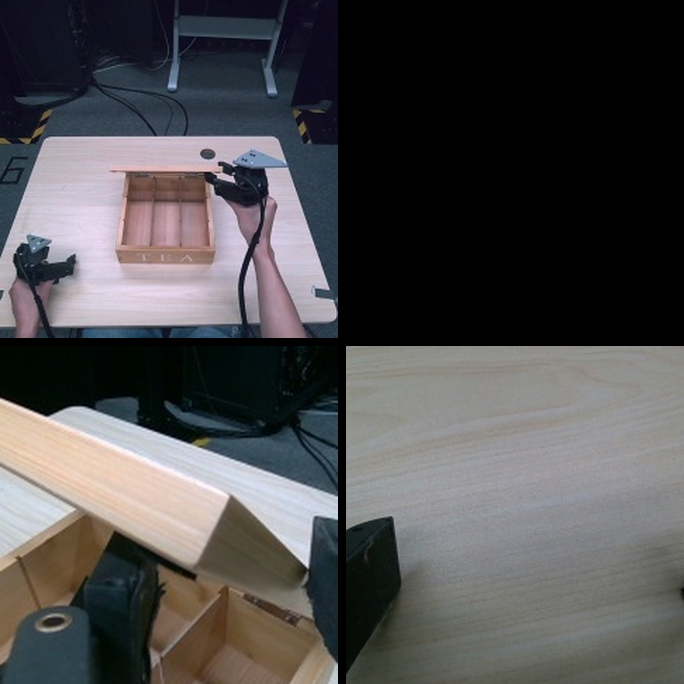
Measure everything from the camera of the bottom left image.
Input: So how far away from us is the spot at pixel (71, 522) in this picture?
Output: around 342 mm
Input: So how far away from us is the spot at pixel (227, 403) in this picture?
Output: around 1849 mm
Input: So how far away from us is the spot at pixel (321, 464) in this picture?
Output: around 1618 mm
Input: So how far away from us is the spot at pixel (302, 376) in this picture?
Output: around 1883 mm
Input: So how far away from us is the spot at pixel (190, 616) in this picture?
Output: around 344 mm
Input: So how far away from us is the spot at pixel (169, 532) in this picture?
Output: around 68 mm
